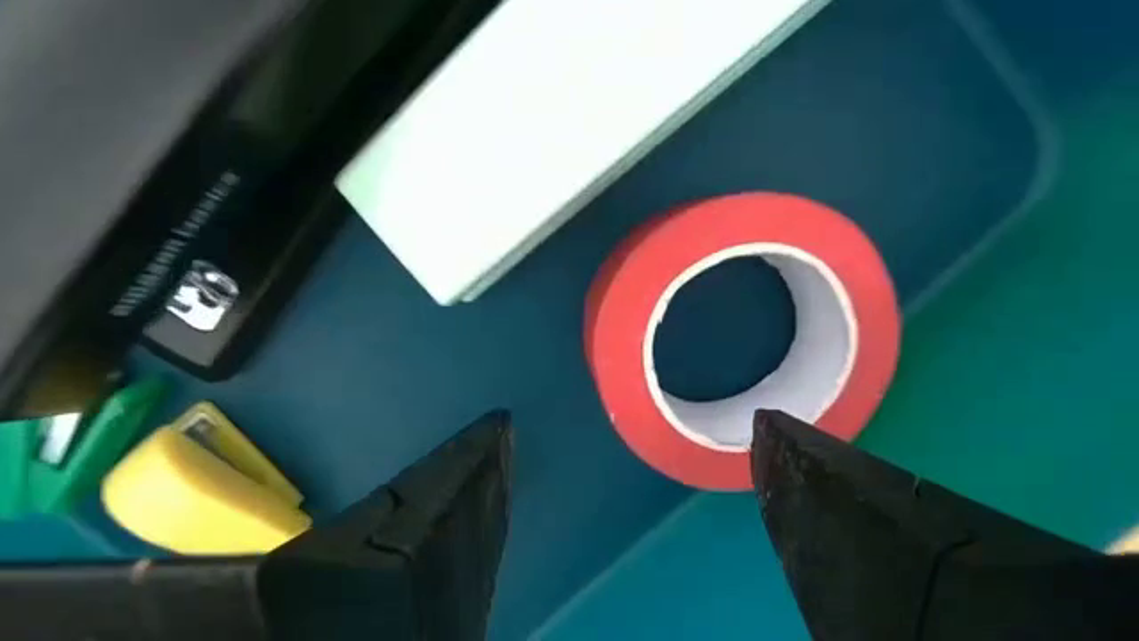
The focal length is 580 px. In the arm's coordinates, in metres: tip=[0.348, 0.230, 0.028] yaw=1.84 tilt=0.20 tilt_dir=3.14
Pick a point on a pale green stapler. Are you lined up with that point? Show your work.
Pale green stapler: at (570, 116)
Where the gripper would land: (627, 428)
Error right in the image ≈ -0.012 m
Error up in the image ≈ 0.052 m
Image right, in the arm's axes = (cos(yaw), sin(yaw)) = (cos(1.84), sin(1.84)) = (-0.266, 0.964)
Image up, in the arm's axes = (-sin(yaw), cos(yaw)) = (-0.964, -0.266)
Move = error right × image right + error up × image up = -0.012 × (-0.266, 0.964) + 0.052 × (-0.964, -0.266) = (-0.047, -0.025) m
Target = tip + move = (0.348, 0.230) + (-0.047, -0.025) = (0.301, 0.205) m
Distance to move = √((-0.047)² + (-0.025)²) = 0.053 m
Lined up (within 0.02 m)? 0.053 ≥ 0.02, so no
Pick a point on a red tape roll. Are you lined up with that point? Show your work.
Red tape roll: at (744, 335)
Where the gripper would land: (627, 428)
Error right in the image ≈ 0.029 m
Error up in the image ≈ 0.014 m
Image right, in the arm's axes = (cos(yaw), sin(yaw)) = (cos(1.84), sin(1.84)) = (-0.266, 0.964)
Image up, in the arm's axes = (-sin(yaw), cos(yaw)) = (-0.964, -0.266)
Move = error right × image right + error up × image up = 0.029 × (-0.266, 0.964) + 0.014 × (-0.964, -0.266) = (-0.021, 0.024) m
Target = tip + move = (0.348, 0.230) + (-0.021, 0.024) = (0.327, 0.254) m
Distance to move = √((-0.021)² + 0.024²) = 0.032 m
Lined up (within 0.02 m)? 0.032 ≥ 0.02, so no
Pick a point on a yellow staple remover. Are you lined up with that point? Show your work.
Yellow staple remover: at (196, 485)
Where the gripper would land: (627, 428)
Error right in the image ≈ -0.082 m
Error up in the image ≈ -0.009 m
Image right, in the arm's axes = (cos(yaw), sin(yaw)) = (cos(1.84), sin(1.84)) = (-0.266, 0.964)
Image up, in the arm's axes = (-sin(yaw), cos(yaw)) = (-0.964, -0.266)
Move = error right × image right + error up × image up = -0.082 × (-0.266, 0.964) + (-0.009) × (-0.964, -0.266) = (0.030, -0.077) m
Target = tip + move = (0.348, 0.230) + (0.030, -0.077) = (0.378, 0.153) m
Distance to move = √(0.030² + (-0.077)²) = 0.083 m
Lined up (within 0.02 m)? 0.083 ≥ 0.02, so no
